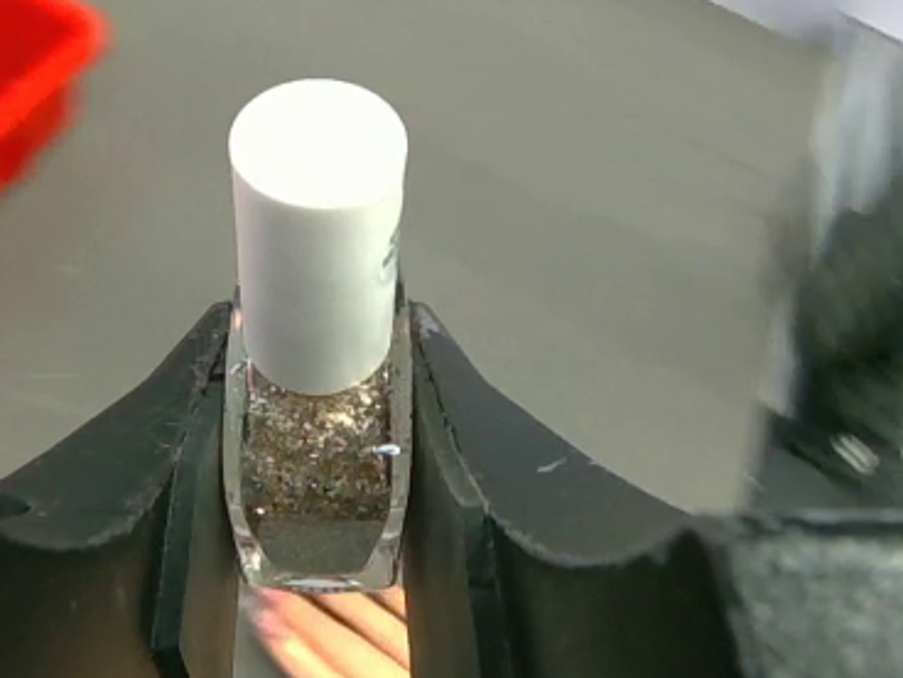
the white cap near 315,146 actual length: 3.1 cm
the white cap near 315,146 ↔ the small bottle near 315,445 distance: 3.3 cm
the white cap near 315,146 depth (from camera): 8.1 cm
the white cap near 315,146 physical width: 1.4 cm
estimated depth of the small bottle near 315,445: 9.7 cm
